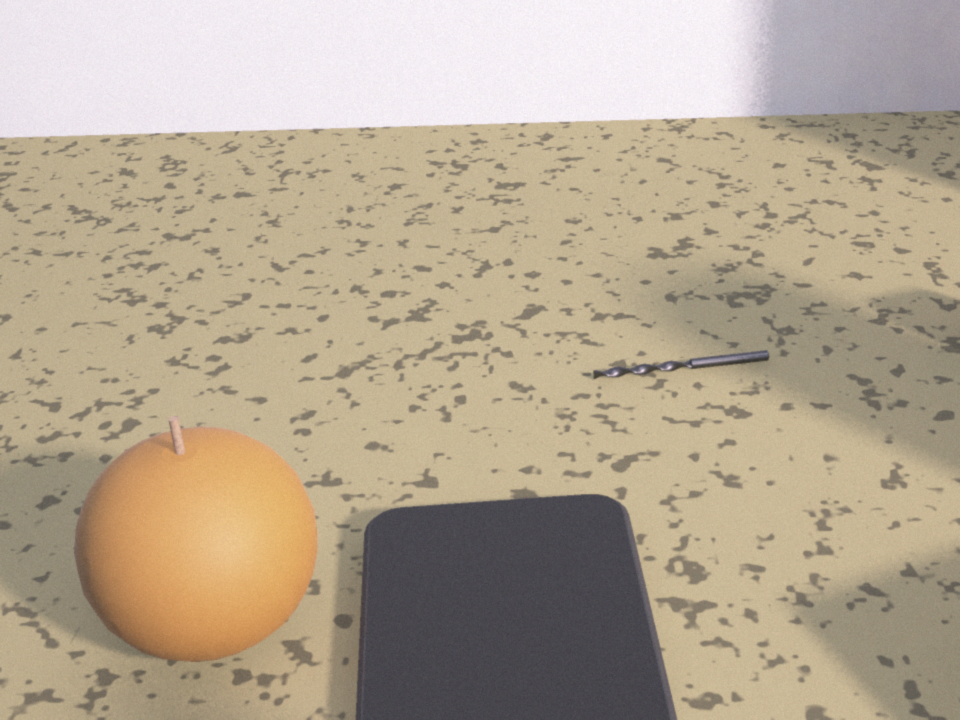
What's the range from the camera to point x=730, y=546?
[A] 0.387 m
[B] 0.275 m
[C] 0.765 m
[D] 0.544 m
[A] 0.387 m

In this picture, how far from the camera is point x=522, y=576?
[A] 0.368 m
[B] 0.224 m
[A] 0.368 m

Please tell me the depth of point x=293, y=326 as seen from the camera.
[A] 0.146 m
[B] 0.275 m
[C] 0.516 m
[C] 0.516 m

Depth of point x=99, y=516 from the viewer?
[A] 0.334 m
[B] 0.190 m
[A] 0.334 m

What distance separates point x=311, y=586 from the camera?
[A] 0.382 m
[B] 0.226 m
[A] 0.382 m

